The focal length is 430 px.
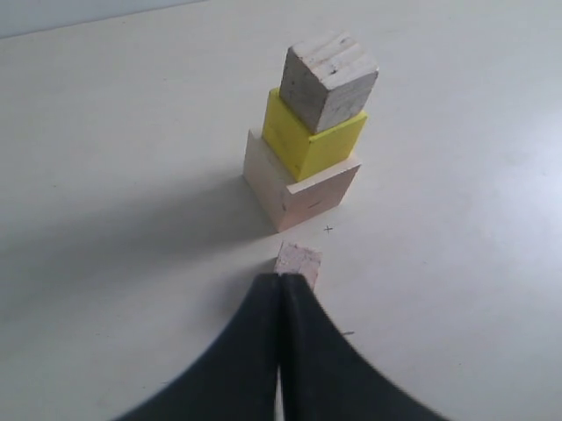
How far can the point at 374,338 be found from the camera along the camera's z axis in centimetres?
40.2

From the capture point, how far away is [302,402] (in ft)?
0.207

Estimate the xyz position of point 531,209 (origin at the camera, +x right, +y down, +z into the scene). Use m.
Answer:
(0.293, 0.021, 0.506)

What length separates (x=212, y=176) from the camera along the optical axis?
18.41 inches

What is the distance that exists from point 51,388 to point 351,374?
35.8 cm

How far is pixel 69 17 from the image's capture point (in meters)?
0.549

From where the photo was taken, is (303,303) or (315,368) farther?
(303,303)

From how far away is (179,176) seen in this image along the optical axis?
462 millimetres

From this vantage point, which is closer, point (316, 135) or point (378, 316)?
point (316, 135)

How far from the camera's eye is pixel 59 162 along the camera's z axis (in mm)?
450

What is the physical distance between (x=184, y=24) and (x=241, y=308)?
561mm

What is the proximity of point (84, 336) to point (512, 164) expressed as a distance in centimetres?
50.7

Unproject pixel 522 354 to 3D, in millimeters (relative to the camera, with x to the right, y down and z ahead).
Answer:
(231, 156, 415)

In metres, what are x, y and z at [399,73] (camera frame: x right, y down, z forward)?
(0.165, -0.161, 0.595)

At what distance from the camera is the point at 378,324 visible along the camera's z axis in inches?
16.11

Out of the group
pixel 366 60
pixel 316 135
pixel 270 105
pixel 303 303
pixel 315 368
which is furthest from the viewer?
pixel 270 105

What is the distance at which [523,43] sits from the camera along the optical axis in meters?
0.670

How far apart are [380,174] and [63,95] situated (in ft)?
1.224

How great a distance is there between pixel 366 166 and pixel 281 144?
0.164 m

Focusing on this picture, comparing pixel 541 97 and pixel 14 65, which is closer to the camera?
pixel 14 65

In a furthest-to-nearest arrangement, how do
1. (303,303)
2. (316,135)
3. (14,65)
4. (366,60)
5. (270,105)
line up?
(14,65)
(270,105)
(316,135)
(366,60)
(303,303)

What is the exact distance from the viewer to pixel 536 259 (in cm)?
47.2

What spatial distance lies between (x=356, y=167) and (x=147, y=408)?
1.191ft
